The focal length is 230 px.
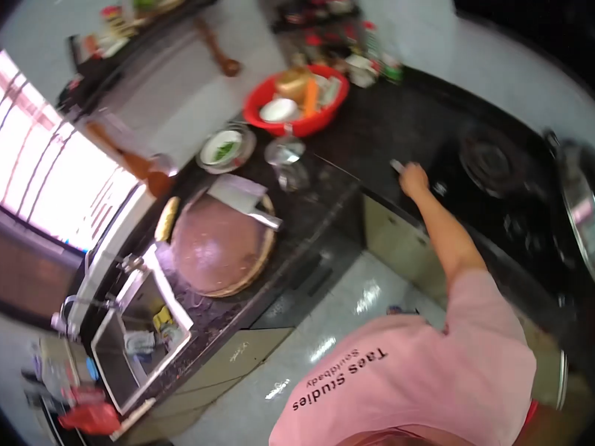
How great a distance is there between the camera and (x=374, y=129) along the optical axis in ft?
2.378

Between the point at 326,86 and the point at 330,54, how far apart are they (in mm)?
202

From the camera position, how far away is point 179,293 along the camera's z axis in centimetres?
66.9

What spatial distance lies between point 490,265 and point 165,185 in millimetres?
1018

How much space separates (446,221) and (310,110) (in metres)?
0.559

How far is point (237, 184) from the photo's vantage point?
714 millimetres

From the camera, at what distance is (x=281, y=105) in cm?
66.7

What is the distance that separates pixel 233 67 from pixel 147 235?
28.48 inches

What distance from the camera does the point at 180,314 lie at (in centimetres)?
62.8

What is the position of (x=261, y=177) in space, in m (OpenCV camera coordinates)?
(-0.122, -0.153, 0.757)

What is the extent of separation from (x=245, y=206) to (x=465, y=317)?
24.06 inches

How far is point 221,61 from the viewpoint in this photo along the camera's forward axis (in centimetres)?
62.2

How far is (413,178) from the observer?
49.4 cm

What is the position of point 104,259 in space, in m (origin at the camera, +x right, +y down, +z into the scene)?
(-0.802, 0.158, 0.692)

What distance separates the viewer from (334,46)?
0.717m

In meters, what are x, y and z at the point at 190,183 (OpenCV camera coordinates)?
(-0.396, -0.144, 0.778)

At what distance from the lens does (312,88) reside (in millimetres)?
690

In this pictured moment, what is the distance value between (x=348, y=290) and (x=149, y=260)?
1040 mm
